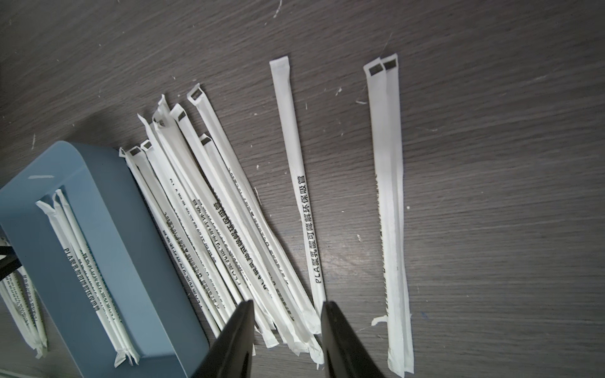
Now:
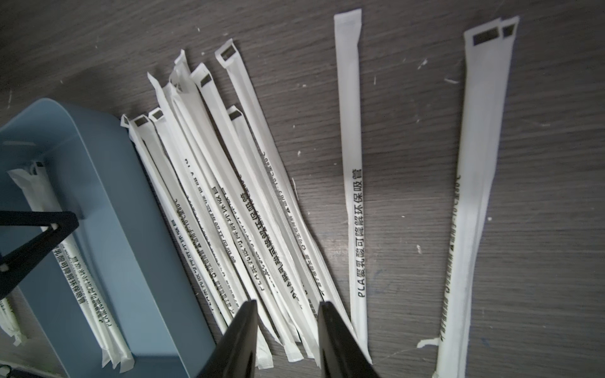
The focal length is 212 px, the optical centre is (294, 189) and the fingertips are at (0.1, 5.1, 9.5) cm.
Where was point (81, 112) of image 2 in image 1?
[88, 149]
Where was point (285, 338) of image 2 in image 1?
[262, 327]
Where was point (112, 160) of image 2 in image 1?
[112, 184]
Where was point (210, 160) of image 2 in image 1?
[189, 178]
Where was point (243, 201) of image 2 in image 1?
[215, 209]
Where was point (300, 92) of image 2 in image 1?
[253, 119]
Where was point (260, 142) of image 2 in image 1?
[226, 161]
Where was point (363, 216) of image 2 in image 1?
[311, 214]
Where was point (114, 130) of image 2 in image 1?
[114, 160]
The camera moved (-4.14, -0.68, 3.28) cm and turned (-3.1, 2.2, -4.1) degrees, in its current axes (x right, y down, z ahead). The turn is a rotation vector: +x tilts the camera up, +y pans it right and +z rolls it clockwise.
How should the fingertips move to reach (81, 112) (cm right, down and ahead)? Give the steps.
Match in image 1: (88, 149)
Lens distortion: small
With the camera's turn undone = (88, 149) rotated by (3.1, -2.2, 4.1) degrees = (73, 119)
Disparity in x = 73 - 81 = -8 px, too small to triangulate
Depth ~ 15.4 cm
Right of the camera ~ -15.5 cm
Down from the camera ~ -5.2 cm
Offset = (right, down, depth) - fingertips = (-15.5, -5.2, 15.4) - (0.1, 5.1, 9.5) = (-15.6, -10.3, 5.9) cm
Is that point where the fingertips would close? no
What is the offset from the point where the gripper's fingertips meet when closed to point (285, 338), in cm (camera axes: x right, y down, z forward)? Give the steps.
Match in image 1: (262, 327)
Lens distortion: small
With the camera's turn undone = (262, 327) rotated by (3.1, -2.2, 4.1) degrees = (246, 309)
Disparity in x = 246 - 285 = -39 px
Pixels from centre = 246 - 294 = -48 px
Depth = (focal length * move right - pixels from centre * move ahead) / disparity = (212 * (-4.14) - (-48) * 3.28) / (-39) = (-877.68 - (-157.44)) / (-39) = -720.24 / (-39) = 18.5 cm
Right of the camera ~ -0.7 cm
Down from the camera ~ 12.1 cm
Offset = (right, down, depth) - fingertips = (-0.7, 12.1, 18.5) - (0.1, 5.1, 9.5) = (-0.8, 7.0, 9.0) cm
Is that point where the fingertips would close? no
